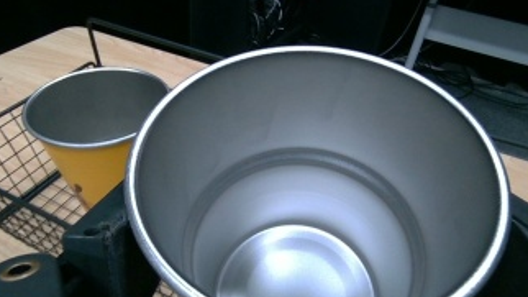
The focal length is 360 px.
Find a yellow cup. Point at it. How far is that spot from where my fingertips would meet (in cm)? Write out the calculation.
Where the fingertips would meet: pixel (301, 197), depth ~ 11.2 cm
Yellow cup: pixel (86, 112), depth ~ 25.4 cm
Forward = object depth - fingertip depth = 25.4 - 11.2 = 14.2 cm
Right of the fingertips ~ -14.3 cm
Down from the fingertips ~ -5.3 cm
Straight-line distance = sqrt(forward**2 + right**2 + down**2) = sqrt(14.2**2 + (-14.3)**2 + (-5.3)**2) = 20.8 cm
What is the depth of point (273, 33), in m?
1.773
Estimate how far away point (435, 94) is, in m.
0.081
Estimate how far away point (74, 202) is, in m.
0.303
